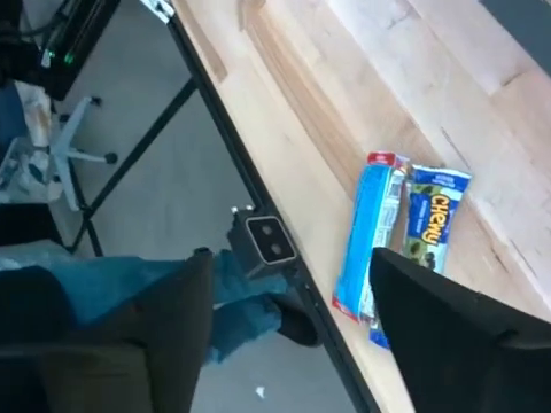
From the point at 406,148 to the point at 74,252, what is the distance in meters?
2.362

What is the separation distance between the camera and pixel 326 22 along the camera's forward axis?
0.322m

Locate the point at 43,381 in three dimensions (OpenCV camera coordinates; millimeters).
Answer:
(-21, 16, 33)

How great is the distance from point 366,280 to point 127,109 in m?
1.957

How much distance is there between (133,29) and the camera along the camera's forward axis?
6.311ft

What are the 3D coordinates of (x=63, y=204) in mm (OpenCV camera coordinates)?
(-1330, -11, 2307)

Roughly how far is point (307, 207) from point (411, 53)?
146 millimetres

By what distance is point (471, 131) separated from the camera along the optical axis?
257 mm

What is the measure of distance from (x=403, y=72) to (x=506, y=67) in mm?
67

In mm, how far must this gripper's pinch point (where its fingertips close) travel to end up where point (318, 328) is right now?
233

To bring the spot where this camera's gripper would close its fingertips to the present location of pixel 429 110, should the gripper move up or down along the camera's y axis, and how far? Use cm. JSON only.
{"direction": "up", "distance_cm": 8.7}

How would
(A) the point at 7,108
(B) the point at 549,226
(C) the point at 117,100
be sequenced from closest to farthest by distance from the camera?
(B) the point at 549,226, (A) the point at 7,108, (C) the point at 117,100

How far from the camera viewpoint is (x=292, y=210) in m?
0.341

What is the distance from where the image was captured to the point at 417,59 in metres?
0.277

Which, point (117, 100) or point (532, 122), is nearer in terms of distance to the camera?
point (532, 122)

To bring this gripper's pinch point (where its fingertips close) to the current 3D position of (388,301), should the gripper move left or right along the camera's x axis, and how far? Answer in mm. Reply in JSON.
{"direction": "right", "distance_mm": 21}

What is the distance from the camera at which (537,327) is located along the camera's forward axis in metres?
0.066

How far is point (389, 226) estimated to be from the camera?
27.8 centimetres

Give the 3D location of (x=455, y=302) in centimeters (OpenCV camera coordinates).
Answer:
(3.5, 1.9, 7.4)

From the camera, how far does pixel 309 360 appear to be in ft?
4.094

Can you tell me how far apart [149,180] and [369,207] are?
1695 mm

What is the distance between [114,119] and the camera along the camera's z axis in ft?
6.645

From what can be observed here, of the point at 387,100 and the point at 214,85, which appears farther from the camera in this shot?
the point at 214,85

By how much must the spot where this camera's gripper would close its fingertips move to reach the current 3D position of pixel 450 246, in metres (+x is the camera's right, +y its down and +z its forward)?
(0.114, 0.010, 0.155)

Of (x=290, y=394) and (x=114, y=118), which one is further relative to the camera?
(x=114, y=118)

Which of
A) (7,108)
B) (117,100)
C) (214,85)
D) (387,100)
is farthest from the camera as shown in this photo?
(117,100)

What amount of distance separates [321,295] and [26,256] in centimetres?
208.4
